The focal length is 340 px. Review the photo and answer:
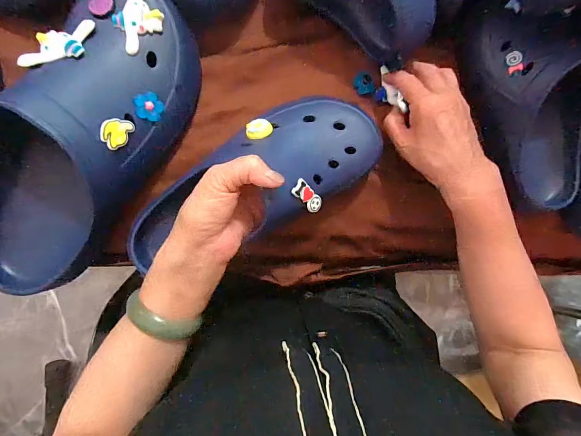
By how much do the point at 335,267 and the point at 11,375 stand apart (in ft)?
3.13

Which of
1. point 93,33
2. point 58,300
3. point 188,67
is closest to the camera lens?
point 93,33

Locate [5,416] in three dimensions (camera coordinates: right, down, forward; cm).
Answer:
(-70.8, 49.2, 83.6)

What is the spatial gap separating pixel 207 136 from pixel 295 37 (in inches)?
5.92

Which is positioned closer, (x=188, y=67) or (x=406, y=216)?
(x=188, y=67)

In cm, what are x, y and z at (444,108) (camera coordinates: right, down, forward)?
(13.9, -9.9, 30.4)

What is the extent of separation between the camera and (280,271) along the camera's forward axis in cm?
37.9

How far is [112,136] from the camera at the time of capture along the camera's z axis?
27.5 cm

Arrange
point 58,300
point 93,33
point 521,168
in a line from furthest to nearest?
point 58,300
point 521,168
point 93,33

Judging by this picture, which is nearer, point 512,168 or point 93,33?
point 93,33

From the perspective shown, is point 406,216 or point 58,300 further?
point 58,300

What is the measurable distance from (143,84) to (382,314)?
340mm

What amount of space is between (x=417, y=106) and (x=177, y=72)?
8.84 inches

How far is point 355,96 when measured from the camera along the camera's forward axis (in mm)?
365

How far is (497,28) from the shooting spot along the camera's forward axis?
0.34m

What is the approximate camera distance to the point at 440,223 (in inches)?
14.50

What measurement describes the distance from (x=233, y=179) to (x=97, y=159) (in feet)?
0.38

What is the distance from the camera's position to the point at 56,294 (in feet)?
2.94

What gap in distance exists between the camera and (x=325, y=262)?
381 millimetres

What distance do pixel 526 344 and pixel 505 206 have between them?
5.14 inches

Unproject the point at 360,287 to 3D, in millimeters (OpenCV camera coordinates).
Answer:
(85, 85, 412)

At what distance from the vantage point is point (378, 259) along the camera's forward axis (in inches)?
15.33

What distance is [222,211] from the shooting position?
26.3 cm
